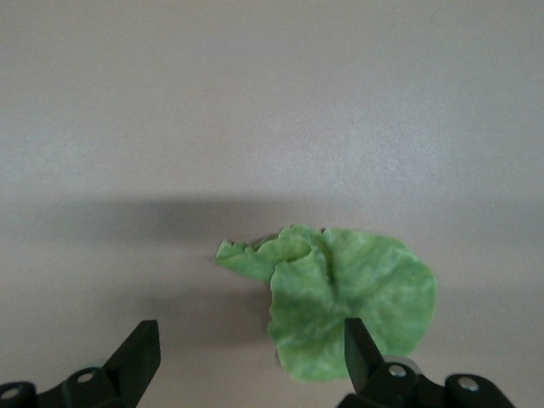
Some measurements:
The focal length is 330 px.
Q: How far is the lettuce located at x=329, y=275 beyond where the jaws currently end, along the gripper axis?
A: Approximately 5.0 centimeters.
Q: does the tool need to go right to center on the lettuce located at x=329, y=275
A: Yes.
